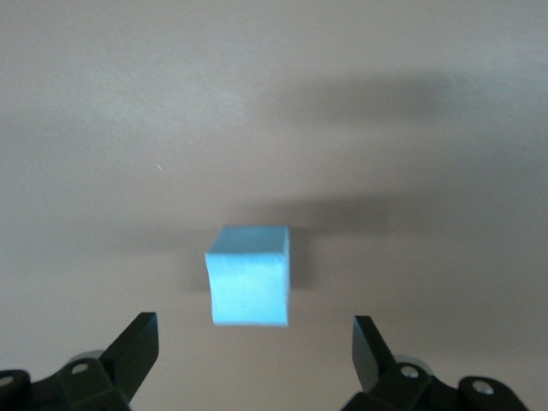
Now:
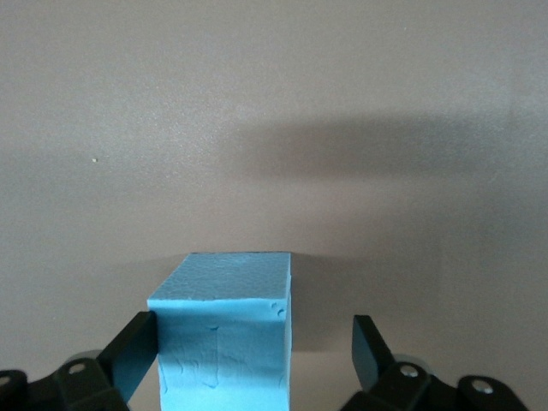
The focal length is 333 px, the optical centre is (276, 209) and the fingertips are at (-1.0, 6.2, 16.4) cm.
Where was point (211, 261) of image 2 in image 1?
[237, 231]
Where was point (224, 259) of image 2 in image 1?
[245, 230]
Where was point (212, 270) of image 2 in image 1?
[239, 237]
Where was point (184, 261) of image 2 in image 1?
[219, 231]
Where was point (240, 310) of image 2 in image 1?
[258, 260]
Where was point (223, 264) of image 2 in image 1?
[245, 233]
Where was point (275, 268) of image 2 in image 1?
[279, 236]
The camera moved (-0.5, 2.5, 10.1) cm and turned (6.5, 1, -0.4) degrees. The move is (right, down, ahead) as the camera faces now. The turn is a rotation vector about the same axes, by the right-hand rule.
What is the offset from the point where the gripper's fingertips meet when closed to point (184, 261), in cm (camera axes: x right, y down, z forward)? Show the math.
In image 1: (219, 231)
Lens distortion: small
With the camera's turn undone = (219, 231) rotated by (-6.5, -1, 0.4) degrees = (212, 269)
Disparity in x = 212 - 184 = 28 px
Pixels from centre = 212 - 276 = -64 px
Depth = (focal length * move right - pixels from centre * move ahead) / disparity = (333 * (-0.5) - (-64) * 10.1) / 28 = (-166.5 - (-646.4)) / 28 = 479.9 / 28 = 17.1 cm
Right of the camera = (x - centre x) * depth / focal length = (184 - 276) * 17.1 / 333 = -4.7 cm
Down from the camera = (y - centre y) * depth / focal length = (261 - 209) * 17.1 / 333 = 2.7 cm
From the fingertips = (right, down, depth) - fingertips = (-4.7, 2.7, 17.1) - (-1.0, 6.2, 16.4) = (-3.7, -3.5, 0.7) cm
Between the fingers? no
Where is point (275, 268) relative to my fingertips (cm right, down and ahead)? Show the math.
In image 1: (279, 236)
Lens distortion: small
With the camera's turn undone = (279, 236) rotated by (-6.5, -1, 0.4) degrees = (273, 275)
Disparity in y = 275 - 268 = 7 px, too small to triangulate
Depth: about 16.2 cm
Right of the camera = (x - centre x) * depth / focal length = (275 - 276) * 16.2 / 333 = 0.0 cm
Down from the camera = (y - centre y) * depth / focal length = (268 - 209) * 16.2 / 333 = 2.9 cm
From the fingertips = (right, down, depth) - fingertips = (0.0, 2.9, 16.2) - (-1.0, 6.2, 16.4) = (1.0, -3.3, -0.2) cm
Between the fingers? no
